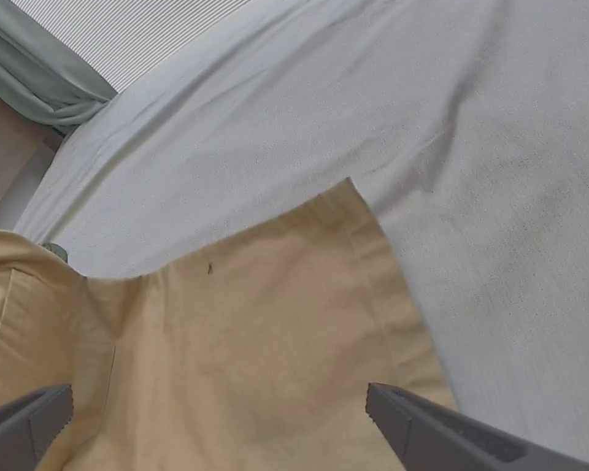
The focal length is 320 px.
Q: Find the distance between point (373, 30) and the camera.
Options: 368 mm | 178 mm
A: 368 mm
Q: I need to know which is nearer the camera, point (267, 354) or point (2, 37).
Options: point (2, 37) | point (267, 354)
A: point (267, 354)
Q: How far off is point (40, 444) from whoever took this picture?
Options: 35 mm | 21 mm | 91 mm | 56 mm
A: 56 mm
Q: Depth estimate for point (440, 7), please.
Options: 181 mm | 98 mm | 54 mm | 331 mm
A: 331 mm
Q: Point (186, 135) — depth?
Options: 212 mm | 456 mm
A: 456 mm
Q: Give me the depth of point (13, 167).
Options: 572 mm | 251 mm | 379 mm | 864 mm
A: 864 mm
